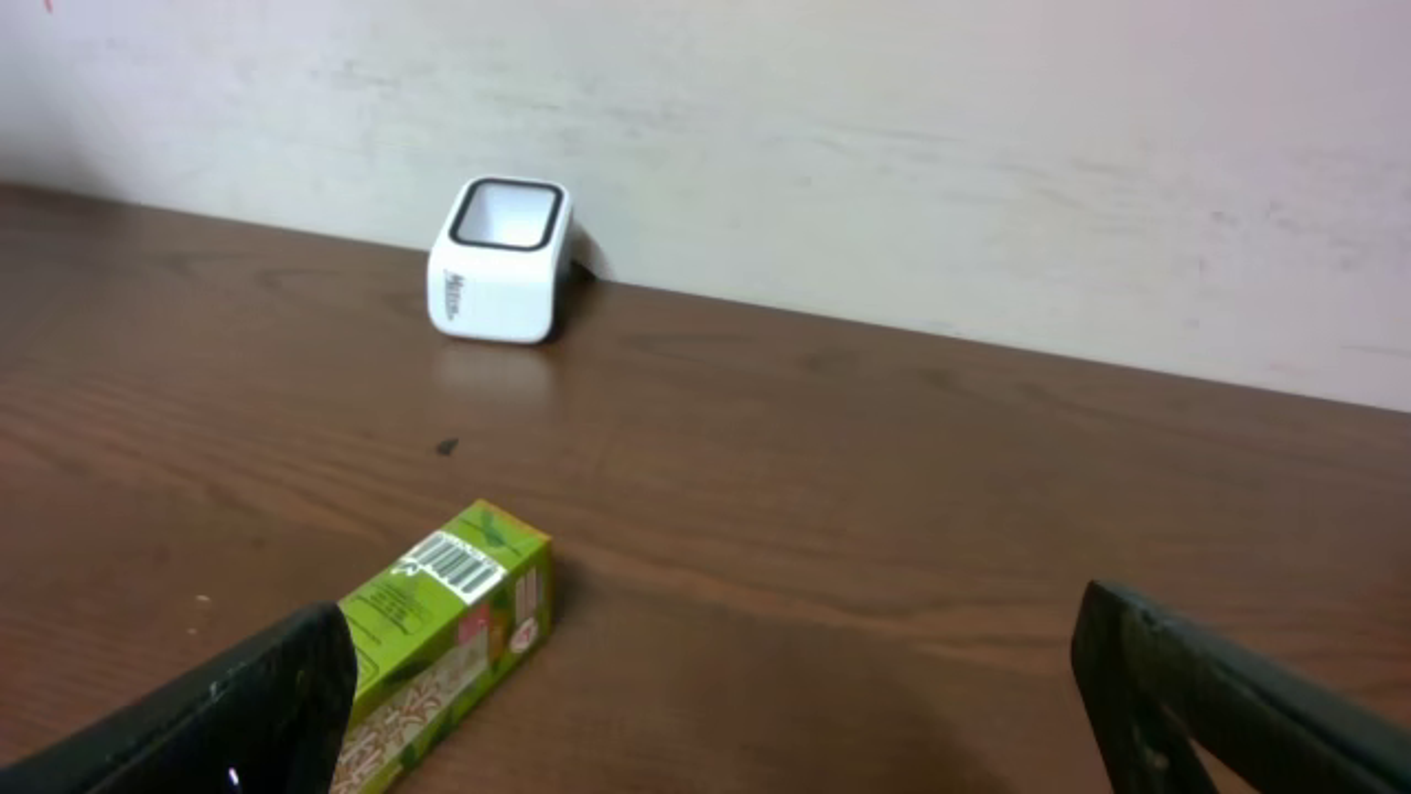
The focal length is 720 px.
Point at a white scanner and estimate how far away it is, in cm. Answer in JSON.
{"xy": [497, 263], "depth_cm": 47.3}
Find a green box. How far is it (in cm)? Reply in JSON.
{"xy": [448, 614], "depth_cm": 22.5}
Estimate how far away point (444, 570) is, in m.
0.241
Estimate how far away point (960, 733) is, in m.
0.273
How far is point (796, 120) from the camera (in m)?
0.518
